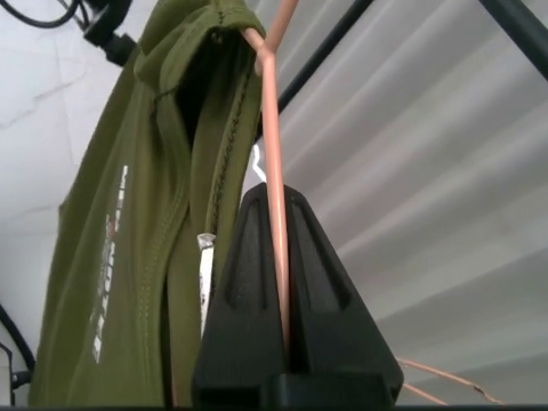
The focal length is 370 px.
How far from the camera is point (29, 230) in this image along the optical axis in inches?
41.63

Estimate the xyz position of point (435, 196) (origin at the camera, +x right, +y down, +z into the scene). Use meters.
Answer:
(0.470, -0.026, 1.122)

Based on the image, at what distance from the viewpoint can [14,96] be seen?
49.43 inches

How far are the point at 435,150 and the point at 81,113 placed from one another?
127.7 centimetres

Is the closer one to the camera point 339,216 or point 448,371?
point 448,371

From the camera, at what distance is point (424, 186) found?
3.775ft

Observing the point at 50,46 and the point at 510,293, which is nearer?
the point at 510,293

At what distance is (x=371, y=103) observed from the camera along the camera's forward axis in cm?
127.4

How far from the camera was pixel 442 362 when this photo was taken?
110.9cm

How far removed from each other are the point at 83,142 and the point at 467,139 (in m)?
1.275

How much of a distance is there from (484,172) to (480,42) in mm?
346

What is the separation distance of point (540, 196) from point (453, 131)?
27.5 cm

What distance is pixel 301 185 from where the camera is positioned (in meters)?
1.524

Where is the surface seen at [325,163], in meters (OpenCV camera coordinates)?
(0.195, -0.162, 1.443)

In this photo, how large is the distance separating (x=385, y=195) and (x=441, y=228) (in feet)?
0.698

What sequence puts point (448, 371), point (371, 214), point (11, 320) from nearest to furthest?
point (11, 320) < point (448, 371) < point (371, 214)

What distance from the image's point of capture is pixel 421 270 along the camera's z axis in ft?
3.819

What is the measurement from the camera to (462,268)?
1.066 metres

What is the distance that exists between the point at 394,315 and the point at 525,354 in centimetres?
36.0

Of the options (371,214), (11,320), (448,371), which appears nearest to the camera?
(11,320)

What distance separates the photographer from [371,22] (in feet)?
4.166

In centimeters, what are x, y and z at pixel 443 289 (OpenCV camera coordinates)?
(48.7, 24.2, 110.9)

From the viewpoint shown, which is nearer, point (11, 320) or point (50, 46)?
point (11, 320)
